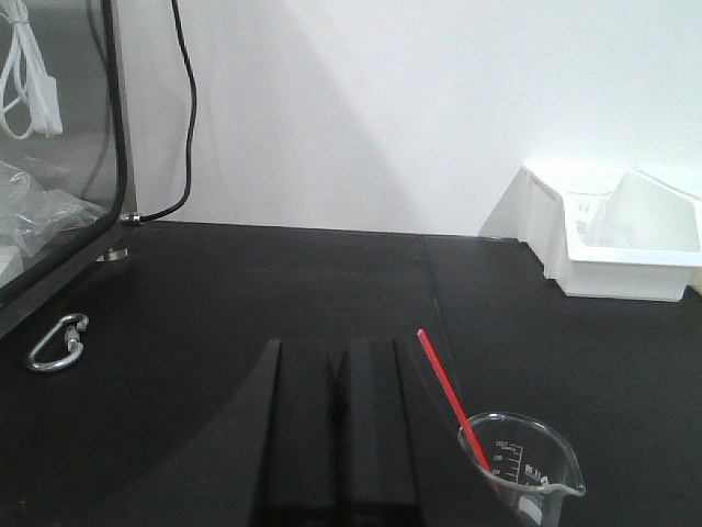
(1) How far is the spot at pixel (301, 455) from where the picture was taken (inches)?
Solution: That's 3.1in.
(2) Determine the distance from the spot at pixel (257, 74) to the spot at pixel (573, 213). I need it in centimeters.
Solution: I get 46.2cm.
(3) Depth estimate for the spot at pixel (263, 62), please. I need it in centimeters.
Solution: The depth is 77.0cm.
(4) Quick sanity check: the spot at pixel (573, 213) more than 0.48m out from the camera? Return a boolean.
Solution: True
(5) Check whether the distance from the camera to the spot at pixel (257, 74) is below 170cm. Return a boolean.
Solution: True
